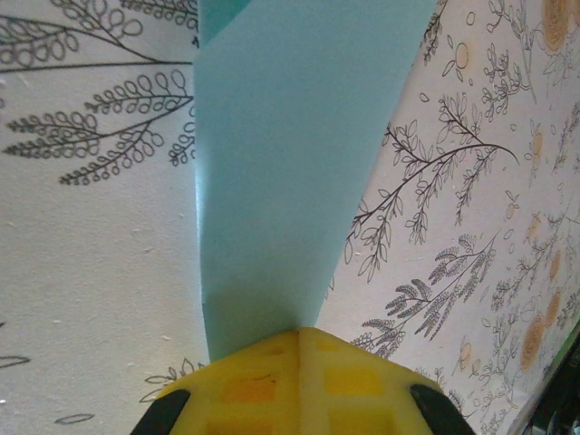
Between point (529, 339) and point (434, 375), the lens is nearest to point (434, 375).
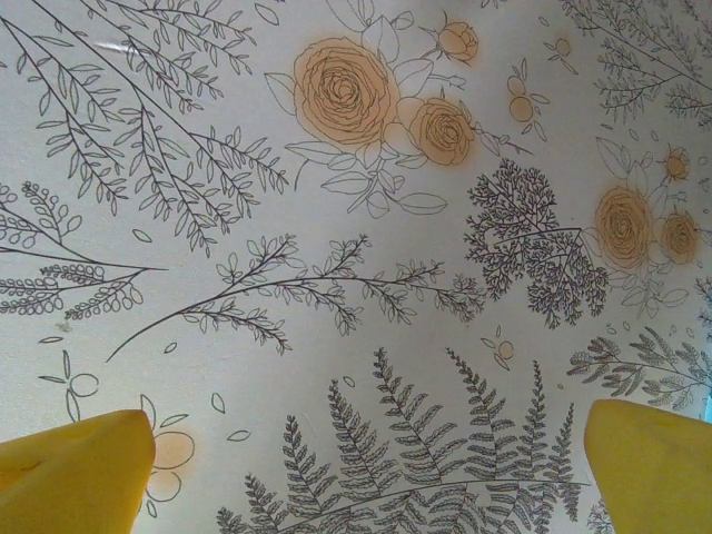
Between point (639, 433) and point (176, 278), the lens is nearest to point (639, 433).
